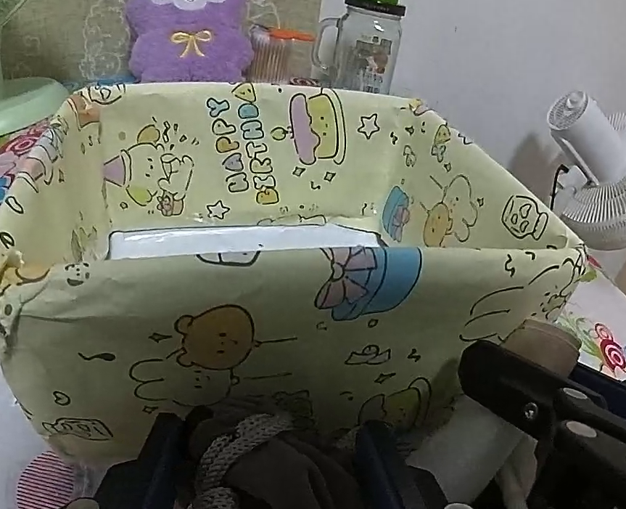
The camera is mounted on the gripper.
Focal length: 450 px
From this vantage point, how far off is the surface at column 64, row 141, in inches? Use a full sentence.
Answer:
In camera coordinates, the surface at column 64, row 141 has a depth of 6.3 inches.
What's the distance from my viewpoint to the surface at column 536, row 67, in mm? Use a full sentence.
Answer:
From the lens, the surface at column 536, row 67 is about 701 millimetres away.
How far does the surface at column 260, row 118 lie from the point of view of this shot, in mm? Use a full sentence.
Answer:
The depth of the surface at column 260, row 118 is 228 millimetres.
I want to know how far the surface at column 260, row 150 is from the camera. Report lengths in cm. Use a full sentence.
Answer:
The camera sees the surface at column 260, row 150 at a depth of 23.6 centimetres.
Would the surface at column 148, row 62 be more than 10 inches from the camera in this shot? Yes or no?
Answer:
yes
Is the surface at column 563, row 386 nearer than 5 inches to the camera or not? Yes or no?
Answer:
yes
